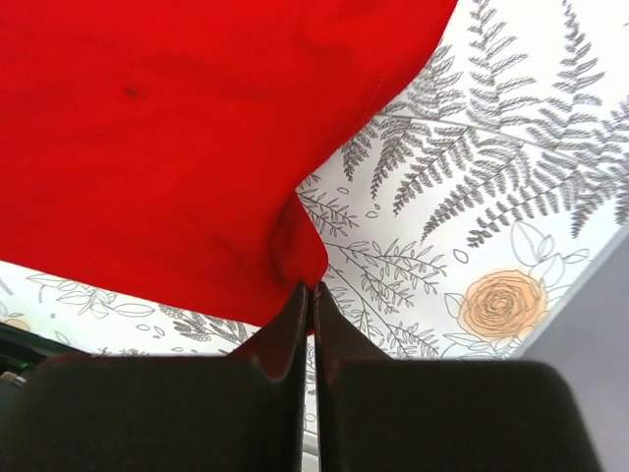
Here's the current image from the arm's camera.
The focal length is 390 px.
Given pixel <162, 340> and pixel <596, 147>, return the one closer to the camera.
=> Pixel <596, 147>
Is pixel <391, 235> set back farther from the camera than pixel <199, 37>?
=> Yep
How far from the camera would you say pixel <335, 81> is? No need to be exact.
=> 14 cm
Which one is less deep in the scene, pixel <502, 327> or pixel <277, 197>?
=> Pixel <277, 197>
